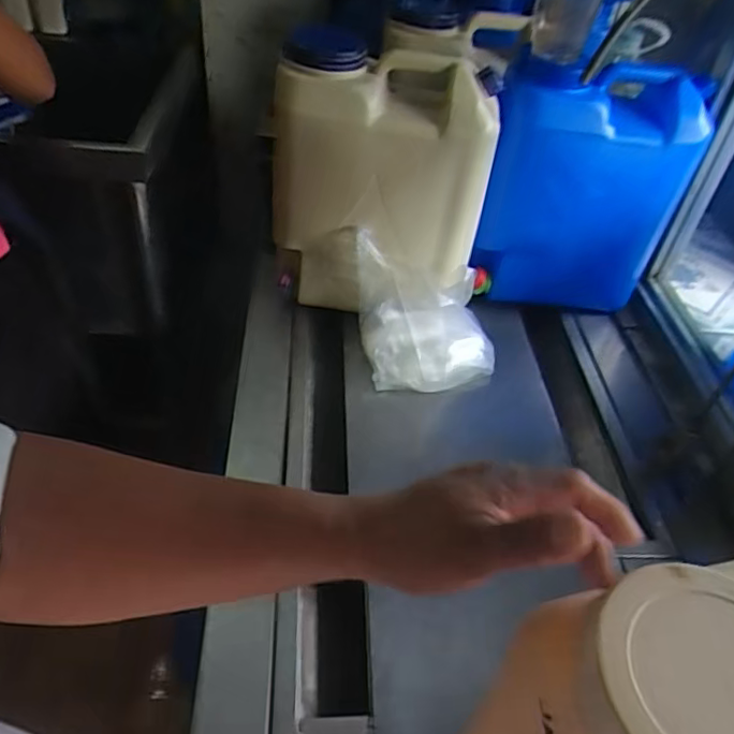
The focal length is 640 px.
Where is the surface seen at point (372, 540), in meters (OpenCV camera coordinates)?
(0.003, 0.085, 0.311)

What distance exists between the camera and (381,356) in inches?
38.11

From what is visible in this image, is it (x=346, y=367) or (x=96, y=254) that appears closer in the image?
(x=346, y=367)

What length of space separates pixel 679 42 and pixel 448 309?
1.955ft

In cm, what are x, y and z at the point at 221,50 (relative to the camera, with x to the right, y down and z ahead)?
(-29.5, -64.1, 128.9)

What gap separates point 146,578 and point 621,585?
241mm

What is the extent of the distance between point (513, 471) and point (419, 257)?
67.3 centimetres

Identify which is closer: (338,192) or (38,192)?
(338,192)

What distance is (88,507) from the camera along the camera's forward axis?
0.32 m

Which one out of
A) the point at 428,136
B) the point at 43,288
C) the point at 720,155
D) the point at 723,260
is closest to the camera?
the point at 428,136

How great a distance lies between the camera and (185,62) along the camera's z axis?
49.66 inches

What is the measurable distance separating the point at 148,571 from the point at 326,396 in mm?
809

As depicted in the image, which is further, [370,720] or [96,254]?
[96,254]

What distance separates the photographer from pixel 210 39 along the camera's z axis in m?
1.29

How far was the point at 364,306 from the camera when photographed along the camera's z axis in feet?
3.33

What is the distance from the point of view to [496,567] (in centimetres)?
28.6

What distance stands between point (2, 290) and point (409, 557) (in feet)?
3.74

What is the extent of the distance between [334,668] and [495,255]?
0.69 m

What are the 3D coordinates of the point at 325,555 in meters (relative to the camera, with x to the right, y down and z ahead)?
(-0.021, 0.094, 0.318)

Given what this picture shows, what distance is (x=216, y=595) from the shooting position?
336mm

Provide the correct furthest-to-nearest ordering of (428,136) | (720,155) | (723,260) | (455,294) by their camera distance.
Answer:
1. (723,260)
2. (720,155)
3. (455,294)
4. (428,136)

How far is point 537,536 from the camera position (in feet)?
0.90

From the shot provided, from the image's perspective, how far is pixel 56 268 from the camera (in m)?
1.13
